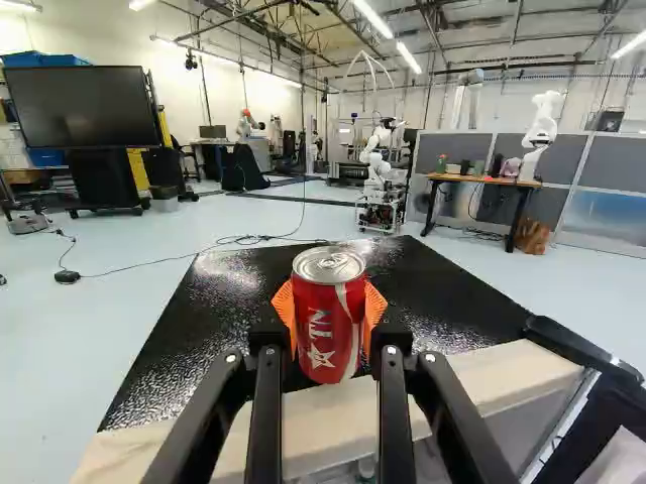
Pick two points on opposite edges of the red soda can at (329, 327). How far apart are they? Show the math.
Physical size: about 11.0 cm
Edge pixels: (329, 246), (329, 382)
Size in the image = 382 - 246 = 136 px
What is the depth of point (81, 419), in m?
0.88
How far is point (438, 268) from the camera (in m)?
0.43
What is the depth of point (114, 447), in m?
0.17
